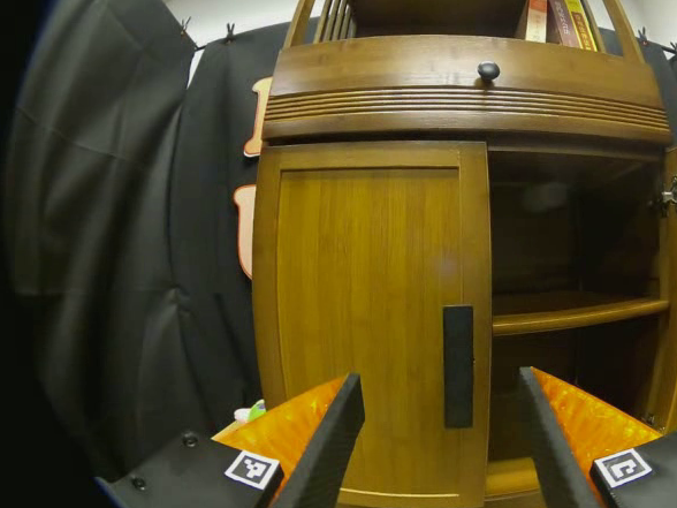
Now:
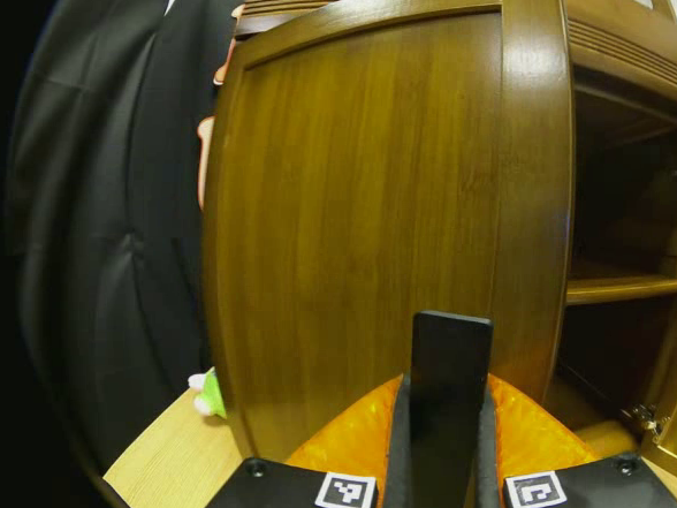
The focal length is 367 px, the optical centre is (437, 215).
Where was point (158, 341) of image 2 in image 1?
[203, 382]
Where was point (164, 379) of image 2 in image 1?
[206, 414]
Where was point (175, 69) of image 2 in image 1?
[204, 140]
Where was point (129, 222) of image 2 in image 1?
[174, 278]
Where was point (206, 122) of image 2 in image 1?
[242, 191]
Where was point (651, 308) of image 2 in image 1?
[640, 328]
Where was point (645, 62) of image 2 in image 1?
[595, 111]
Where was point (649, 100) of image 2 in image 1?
[604, 144]
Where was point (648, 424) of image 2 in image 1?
hidden
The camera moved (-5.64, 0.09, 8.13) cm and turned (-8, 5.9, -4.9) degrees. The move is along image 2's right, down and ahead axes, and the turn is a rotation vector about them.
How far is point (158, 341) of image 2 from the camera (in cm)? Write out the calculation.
Match in image 1: (203, 382)
Lens distortion: too large to triangulate
Estimated depth ≈ 76.8 cm
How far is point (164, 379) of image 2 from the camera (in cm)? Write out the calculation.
Match in image 1: (206, 414)
Lens distortion: too large to triangulate
Estimated depth ≈ 75.2 cm
